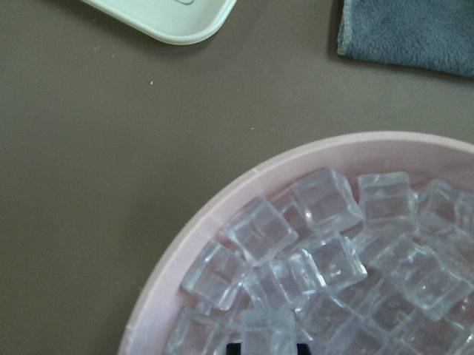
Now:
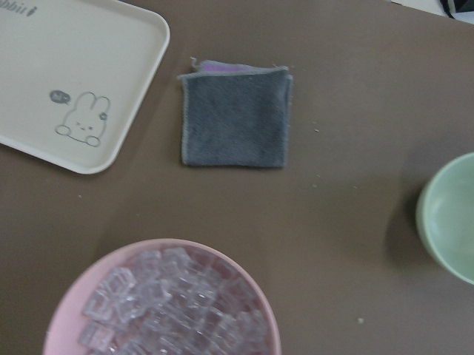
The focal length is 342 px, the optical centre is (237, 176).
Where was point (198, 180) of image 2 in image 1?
[357, 83]
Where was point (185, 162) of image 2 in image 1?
[345, 48]
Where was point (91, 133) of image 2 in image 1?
out of view
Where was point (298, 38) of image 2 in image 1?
out of view
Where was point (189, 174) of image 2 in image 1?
[344, 73]
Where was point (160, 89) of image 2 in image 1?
out of view
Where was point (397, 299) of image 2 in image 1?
out of view
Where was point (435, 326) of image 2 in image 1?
out of view
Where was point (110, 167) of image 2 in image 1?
[209, 43]
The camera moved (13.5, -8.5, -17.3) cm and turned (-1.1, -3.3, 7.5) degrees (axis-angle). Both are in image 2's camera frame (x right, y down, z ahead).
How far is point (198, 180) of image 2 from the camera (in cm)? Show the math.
In image 1: (357, 83)
Lens distortion: small
Corrected for the turn = (357, 83) rotated by (1.1, 3.3, -7.5) degrees = (366, 57)
Shift in x = 366 - 198 = 168 px
Pixels from centre = 366 - 237 = 129 px
Depth = (focal length * move right - pixels from centre * move ahead) / shift = (342 * 13.5 - 129 * (-17.3)) / 168 = (4617 - (-2231.7)) / 168 = 6848.7 / 168 = 40.8 cm
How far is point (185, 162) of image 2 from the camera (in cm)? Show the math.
In image 1: (345, 48)
Lens distortion: small
Corrected for the turn = (345, 48) rotated by (1.1, 3.3, -7.5) degrees = (349, 23)
Shift in x = 349 - 185 = 164 px
Pixels from centre = 349 - 237 = 112 px
Depth = (focal length * move right - pixels from centre * move ahead) / shift = (342 * 13.5 - 112 * (-17.3)) / 164 = (4617 - (-1937.6)) / 164 = 6554.6 / 164 = 40.0 cm
